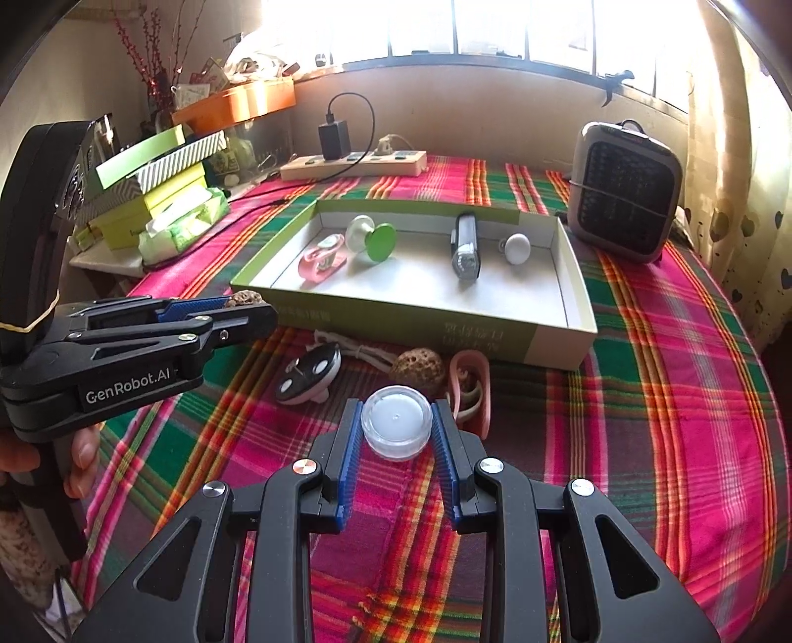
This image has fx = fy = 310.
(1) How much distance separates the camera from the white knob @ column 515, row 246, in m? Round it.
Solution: 0.23 meters.
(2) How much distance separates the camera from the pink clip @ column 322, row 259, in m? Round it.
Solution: 0.24 meters.
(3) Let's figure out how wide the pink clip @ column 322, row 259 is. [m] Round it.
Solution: 0.03 meters.
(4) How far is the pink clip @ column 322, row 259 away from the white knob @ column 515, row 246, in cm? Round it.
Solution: 16 centimeters.
